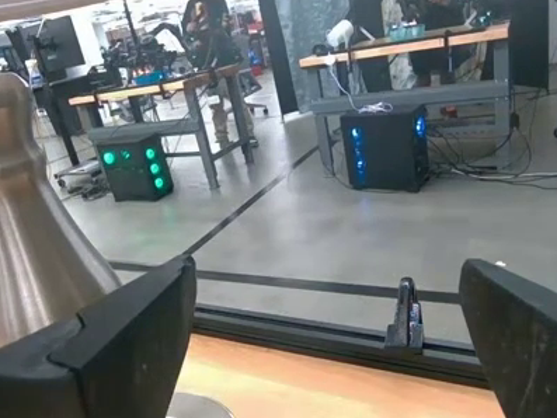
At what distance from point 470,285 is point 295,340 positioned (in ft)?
1.010

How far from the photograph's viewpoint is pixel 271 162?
3.256 m

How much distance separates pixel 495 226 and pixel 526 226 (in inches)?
4.40

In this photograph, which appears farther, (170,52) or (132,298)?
(170,52)

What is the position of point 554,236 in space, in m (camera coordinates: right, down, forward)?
(1.027, 0.101, 1.651)

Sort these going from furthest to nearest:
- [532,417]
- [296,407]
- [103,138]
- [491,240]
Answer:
[103,138] > [491,240] > [296,407] > [532,417]

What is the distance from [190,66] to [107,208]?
1077mm

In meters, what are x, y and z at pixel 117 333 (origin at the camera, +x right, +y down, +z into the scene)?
(-0.025, 0.019, 0.071)

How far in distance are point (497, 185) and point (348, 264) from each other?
0.952 metres

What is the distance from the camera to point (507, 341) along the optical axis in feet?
0.280

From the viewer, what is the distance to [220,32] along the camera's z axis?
2990mm

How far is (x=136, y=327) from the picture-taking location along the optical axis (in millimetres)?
76

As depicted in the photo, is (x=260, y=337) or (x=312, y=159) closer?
(x=260, y=337)

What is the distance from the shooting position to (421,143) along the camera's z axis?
231.4cm

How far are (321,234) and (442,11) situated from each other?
1.319 metres

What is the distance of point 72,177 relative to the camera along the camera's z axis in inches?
132.27

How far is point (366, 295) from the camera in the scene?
5.025 ft

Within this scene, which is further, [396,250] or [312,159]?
[312,159]

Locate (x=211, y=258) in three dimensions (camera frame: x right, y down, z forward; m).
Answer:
(-0.295, 0.219, 2.012)

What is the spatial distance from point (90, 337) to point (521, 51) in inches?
120.13

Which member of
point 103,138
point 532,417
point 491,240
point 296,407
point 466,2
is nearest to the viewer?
point 532,417

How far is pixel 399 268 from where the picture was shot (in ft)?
5.413

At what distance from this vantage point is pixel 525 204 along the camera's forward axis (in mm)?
1934
